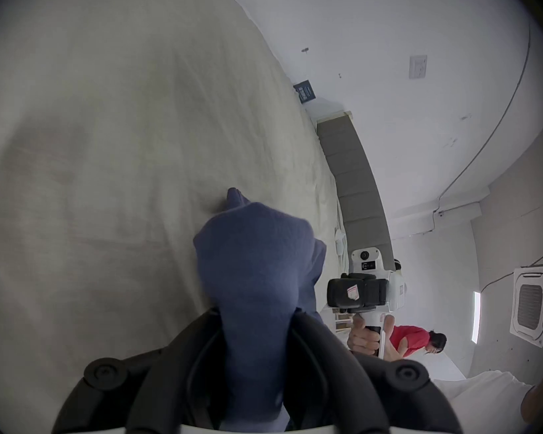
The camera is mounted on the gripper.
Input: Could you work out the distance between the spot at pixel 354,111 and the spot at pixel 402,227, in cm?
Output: 326
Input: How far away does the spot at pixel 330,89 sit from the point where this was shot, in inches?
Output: 43
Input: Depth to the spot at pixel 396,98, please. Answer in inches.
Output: 44
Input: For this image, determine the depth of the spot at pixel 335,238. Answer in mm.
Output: 896
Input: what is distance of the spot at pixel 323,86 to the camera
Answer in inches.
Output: 42
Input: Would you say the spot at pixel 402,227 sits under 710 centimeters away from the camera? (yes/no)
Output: yes
